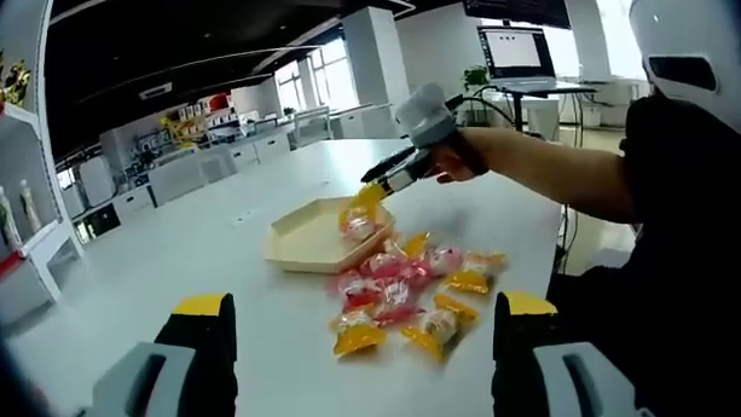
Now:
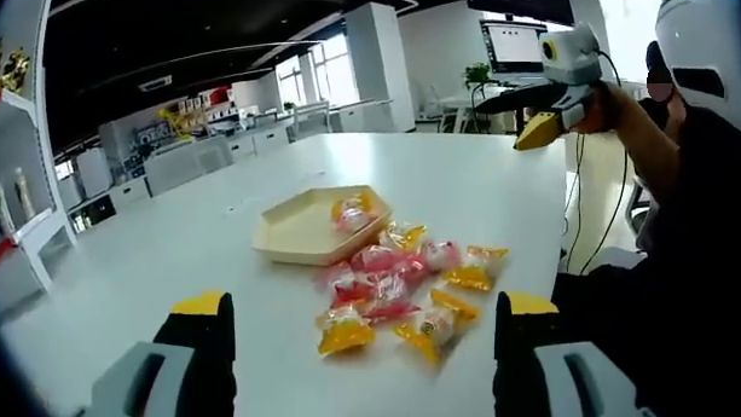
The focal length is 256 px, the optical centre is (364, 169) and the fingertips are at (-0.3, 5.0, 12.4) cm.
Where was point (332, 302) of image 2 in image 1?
[343, 307]
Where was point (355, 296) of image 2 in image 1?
[365, 301]
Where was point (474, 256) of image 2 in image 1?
[473, 262]
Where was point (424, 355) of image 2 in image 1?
[430, 353]
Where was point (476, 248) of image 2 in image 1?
[476, 254]
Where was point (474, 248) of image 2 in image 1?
[473, 254]
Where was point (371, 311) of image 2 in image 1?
[380, 314]
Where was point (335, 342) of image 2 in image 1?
[349, 344]
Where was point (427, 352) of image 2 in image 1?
[432, 350]
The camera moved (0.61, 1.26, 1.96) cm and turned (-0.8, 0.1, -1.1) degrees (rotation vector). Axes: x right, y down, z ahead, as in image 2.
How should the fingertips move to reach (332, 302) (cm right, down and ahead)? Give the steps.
Match in image 1: (343, 307)
Lens distortion: too large to triangulate
Depth: about 22.0 cm
Right of the camera: about -3.1 cm
Down from the camera: about 12.7 cm
From the fingertips = (right, down, depth) - fingertips = (-3.1, 12.7, 22.0) - (-0.3, 5.0, 12.4) = (-2.8, 7.7, 9.6) cm
Between the fingers? no
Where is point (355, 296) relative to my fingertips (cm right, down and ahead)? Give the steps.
Match in image 1: (365, 301)
Lens distortion: small
Corrected for the turn = (365, 301) rotated by (0.8, -0.1, 1.1) degrees = (362, 296)
Shift in x = 362 - 355 = 7 px, too small to triangulate
Depth: about 22.4 cm
Right of the camera: about -0.8 cm
Down from the camera: about 12.2 cm
From the fingertips = (right, down, depth) - fingertips = (-0.8, 12.2, 22.4) - (-0.3, 5.0, 12.4) = (-0.5, 7.2, 10.0) cm
Between the fingers? no
